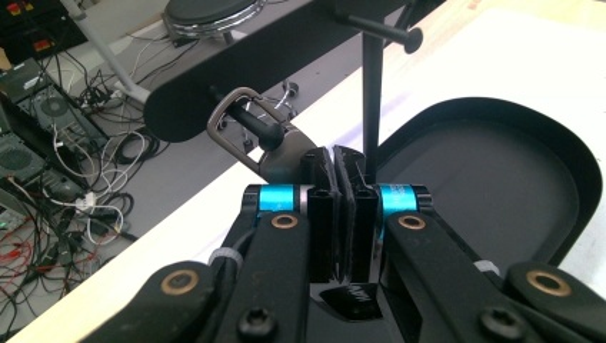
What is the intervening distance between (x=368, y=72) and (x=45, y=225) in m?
1.41

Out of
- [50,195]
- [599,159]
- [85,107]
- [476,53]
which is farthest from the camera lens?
[85,107]

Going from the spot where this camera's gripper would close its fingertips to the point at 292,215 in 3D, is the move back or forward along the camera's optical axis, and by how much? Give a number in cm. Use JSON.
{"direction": "back", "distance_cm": 3.5}

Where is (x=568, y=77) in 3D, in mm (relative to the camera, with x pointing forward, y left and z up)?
(342, -294, 104)

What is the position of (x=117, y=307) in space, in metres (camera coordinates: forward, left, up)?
(0.267, 0.161, -0.118)

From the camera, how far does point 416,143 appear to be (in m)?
0.31

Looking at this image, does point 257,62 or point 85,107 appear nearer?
point 257,62

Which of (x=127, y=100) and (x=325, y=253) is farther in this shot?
(x=127, y=100)

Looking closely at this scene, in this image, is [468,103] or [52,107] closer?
[468,103]

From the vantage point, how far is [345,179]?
92mm

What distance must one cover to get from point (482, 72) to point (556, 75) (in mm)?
75

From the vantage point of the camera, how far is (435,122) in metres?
0.32

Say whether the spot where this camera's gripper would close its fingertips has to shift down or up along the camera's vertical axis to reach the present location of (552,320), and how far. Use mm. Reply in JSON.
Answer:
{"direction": "down", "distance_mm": 17}

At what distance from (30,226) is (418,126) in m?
1.44

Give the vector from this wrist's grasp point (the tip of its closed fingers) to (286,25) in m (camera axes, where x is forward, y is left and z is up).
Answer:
(0.009, 0.016, 0.066)

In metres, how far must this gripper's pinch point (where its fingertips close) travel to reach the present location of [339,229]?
0.03

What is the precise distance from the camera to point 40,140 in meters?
1.08

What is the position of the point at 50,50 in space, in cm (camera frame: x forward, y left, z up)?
(185.8, 152.4, 73.1)

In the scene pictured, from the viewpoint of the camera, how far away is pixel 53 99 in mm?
1162

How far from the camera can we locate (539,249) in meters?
0.23

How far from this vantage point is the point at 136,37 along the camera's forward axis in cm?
190.9

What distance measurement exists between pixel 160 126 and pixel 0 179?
1.29m

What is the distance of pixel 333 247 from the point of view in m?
0.09

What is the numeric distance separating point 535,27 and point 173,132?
48.8cm

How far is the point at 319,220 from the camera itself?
0.09 m

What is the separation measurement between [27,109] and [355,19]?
1423 mm

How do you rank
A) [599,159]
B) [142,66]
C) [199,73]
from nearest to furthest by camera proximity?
[199,73] → [599,159] → [142,66]
